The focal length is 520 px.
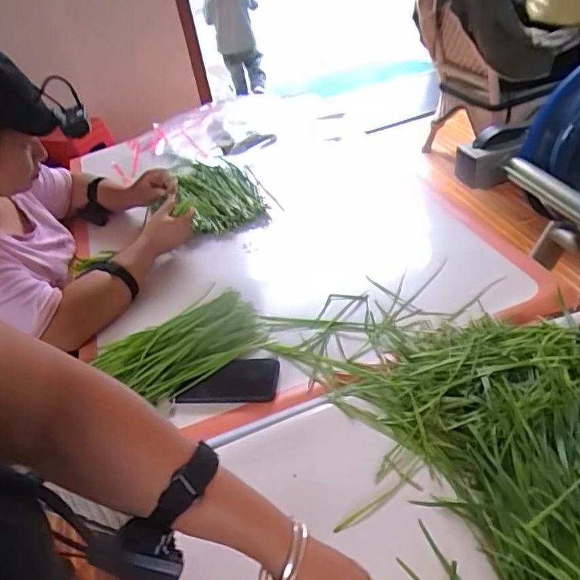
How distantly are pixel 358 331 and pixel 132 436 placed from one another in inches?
19.65

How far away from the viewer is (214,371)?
79.2 cm

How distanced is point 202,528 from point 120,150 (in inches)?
49.47

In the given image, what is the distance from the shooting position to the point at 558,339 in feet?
2.40

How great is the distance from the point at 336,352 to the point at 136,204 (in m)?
0.61

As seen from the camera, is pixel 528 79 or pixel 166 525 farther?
pixel 528 79

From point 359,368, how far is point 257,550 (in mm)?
392

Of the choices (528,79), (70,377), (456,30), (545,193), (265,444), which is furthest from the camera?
(528,79)

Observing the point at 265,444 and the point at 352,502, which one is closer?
the point at 352,502

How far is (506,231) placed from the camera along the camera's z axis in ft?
7.43

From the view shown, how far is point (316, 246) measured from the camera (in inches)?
60.69

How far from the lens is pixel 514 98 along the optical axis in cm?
220.2

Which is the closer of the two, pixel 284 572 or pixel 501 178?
pixel 284 572

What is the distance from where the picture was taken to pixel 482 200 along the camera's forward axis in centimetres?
223.8

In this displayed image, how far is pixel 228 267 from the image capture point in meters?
1.07

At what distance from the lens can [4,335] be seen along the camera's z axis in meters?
0.36

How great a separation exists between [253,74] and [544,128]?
1.63 metres

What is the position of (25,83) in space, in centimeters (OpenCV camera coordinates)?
(-43.1, -33.6, 85.3)

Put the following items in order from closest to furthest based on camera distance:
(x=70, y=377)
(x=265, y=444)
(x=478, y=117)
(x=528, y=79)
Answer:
(x=70, y=377), (x=265, y=444), (x=528, y=79), (x=478, y=117)

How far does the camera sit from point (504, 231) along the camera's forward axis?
2.27 m

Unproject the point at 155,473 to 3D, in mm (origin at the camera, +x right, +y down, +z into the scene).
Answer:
(-100, 136, 390)

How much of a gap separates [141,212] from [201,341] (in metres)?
0.54

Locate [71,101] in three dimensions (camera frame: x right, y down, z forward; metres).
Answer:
(-0.374, -0.322, 0.896)
